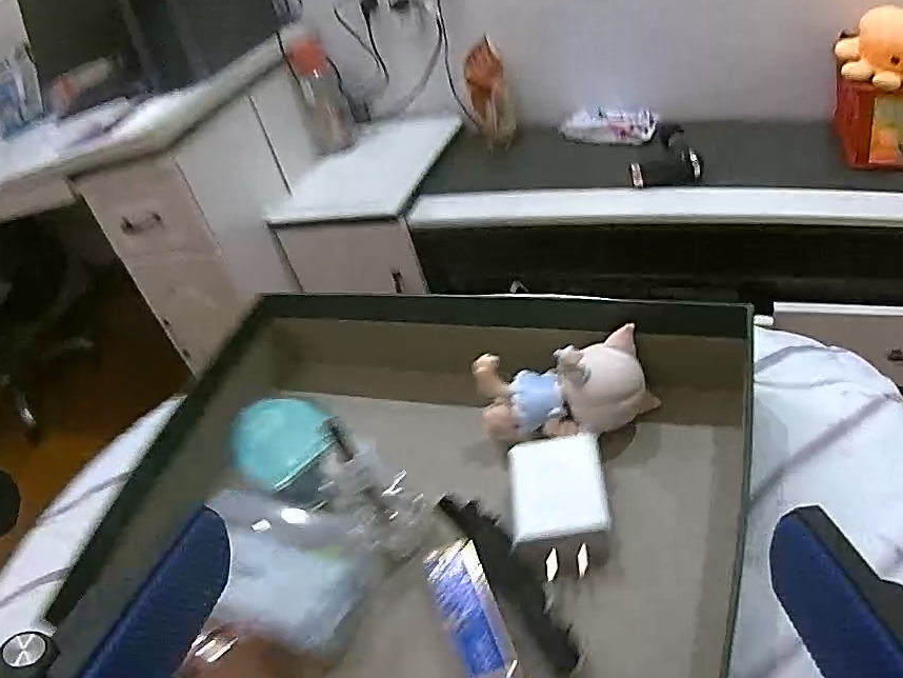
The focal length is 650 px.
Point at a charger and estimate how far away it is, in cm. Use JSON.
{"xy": [558, 486], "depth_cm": 26.7}
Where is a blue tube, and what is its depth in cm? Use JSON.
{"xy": [476, 623], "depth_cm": 23.3}
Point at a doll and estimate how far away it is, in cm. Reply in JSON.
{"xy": [569, 393], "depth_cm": 29.9}
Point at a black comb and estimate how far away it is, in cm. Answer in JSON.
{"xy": [518, 592], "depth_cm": 23.9}
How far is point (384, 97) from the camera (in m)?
1.405
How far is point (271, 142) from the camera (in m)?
1.229
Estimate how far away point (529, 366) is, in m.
0.334
